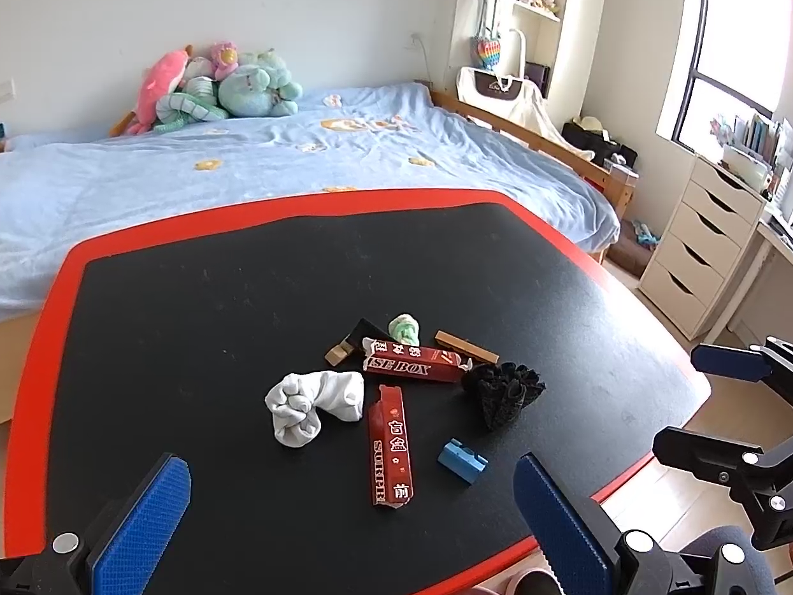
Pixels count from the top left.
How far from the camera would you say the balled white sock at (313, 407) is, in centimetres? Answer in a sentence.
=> The range from the camera to the balled white sock at (313, 407) is 26.2 cm.
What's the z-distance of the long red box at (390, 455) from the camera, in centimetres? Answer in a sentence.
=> The long red box at (390, 455) is at a depth of 25.4 cm.
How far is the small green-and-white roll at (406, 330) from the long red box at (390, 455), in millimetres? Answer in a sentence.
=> The small green-and-white roll at (406, 330) and the long red box at (390, 455) sit about 122 mm from each other.
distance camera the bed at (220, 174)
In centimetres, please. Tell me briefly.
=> The depth of the bed at (220, 174) is 76.8 cm.
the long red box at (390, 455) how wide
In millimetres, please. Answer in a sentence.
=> Width-wise, the long red box at (390, 455) comes in at 27 mm.
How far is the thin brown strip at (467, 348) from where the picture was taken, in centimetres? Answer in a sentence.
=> The thin brown strip at (467, 348) has a depth from the camera of 34.4 cm.
